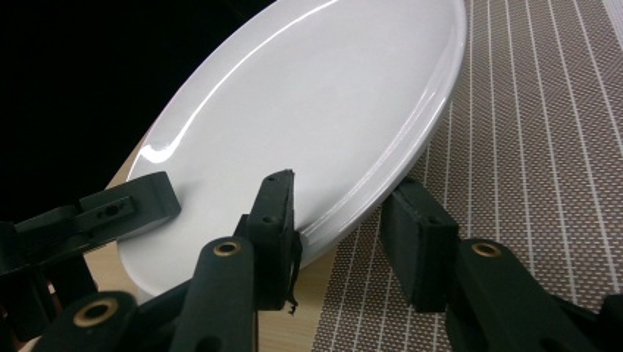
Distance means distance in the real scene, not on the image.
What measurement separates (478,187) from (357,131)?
9.0 cm

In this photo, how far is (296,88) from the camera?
0.618 feet

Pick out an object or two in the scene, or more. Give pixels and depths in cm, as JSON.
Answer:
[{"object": "plate", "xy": [309, 110], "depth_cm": 17.3}]

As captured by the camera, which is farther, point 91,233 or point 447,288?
point 91,233

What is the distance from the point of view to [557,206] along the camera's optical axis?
150mm

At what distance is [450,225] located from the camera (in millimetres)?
68

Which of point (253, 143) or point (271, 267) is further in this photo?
point (253, 143)

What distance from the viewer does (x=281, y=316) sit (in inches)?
7.79

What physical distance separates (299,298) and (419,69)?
0.488 feet

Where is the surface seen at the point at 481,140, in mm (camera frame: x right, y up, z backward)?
(105, 23, -195)

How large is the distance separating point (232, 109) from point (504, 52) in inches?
7.75

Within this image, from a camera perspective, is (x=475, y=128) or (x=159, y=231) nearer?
(x=159, y=231)

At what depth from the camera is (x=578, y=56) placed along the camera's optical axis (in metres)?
0.192

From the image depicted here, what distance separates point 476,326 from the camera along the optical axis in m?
0.062

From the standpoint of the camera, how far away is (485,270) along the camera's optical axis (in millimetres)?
61

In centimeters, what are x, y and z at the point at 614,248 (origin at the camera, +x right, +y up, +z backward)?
(12.4, -2.9, -12.9)

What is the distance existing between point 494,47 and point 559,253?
16.4 centimetres

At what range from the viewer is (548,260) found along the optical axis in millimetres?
139
